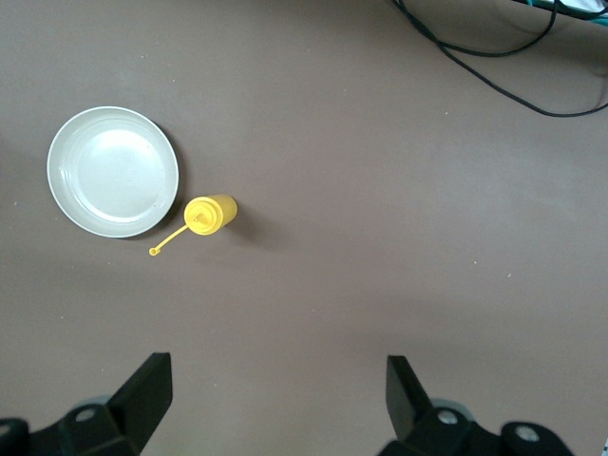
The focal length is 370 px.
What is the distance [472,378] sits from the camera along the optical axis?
25.05 inches

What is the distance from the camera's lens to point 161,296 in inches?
23.86

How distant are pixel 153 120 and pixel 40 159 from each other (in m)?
0.19

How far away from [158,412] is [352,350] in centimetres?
52.4

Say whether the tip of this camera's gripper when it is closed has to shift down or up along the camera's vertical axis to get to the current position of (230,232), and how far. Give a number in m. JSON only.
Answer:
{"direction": "up", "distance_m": 0.055}

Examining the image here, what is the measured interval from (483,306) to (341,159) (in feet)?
1.14

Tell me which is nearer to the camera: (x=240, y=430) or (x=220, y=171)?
(x=220, y=171)

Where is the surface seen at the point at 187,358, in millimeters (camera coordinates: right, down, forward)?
(-201, 219, 620)

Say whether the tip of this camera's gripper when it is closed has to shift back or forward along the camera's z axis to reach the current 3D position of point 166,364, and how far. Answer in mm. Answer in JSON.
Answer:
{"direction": "back", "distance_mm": 19}

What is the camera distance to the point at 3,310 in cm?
60.1

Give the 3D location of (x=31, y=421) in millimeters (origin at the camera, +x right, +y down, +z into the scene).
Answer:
(-470, 328, 624)

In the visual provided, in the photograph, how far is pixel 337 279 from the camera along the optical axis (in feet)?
2.00

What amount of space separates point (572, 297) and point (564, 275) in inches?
1.71

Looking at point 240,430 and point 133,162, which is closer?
point 133,162

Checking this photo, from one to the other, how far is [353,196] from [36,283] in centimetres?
53.9

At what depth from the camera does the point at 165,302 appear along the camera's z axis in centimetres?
60.7

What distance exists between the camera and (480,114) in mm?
585

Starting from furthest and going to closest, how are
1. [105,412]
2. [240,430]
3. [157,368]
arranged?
1. [240,430]
2. [157,368]
3. [105,412]

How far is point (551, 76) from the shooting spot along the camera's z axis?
58.0cm

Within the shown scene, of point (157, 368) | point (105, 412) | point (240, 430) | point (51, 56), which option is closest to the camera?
point (105, 412)

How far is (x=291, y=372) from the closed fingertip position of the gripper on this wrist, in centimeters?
49.9

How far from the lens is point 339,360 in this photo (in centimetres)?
62.6

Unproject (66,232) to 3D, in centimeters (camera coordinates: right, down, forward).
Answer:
(-38.9, 0.4, 58.9)

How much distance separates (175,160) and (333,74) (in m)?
0.28

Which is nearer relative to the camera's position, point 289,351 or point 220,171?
point 220,171

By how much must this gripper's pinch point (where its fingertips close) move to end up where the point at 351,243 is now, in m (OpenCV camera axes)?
(0.085, -0.037, 0.439)

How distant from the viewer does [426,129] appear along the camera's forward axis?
0.58 metres
